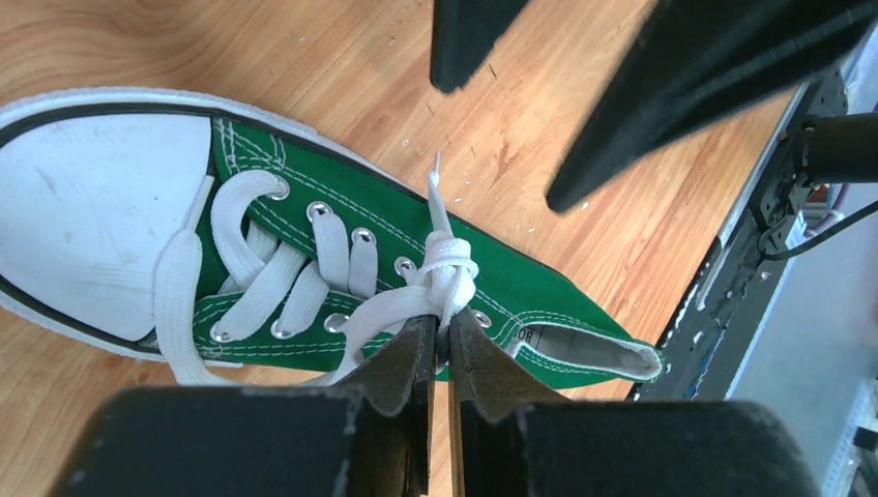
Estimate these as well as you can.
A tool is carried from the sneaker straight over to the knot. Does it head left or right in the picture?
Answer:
right
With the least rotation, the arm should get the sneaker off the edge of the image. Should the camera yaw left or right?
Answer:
right
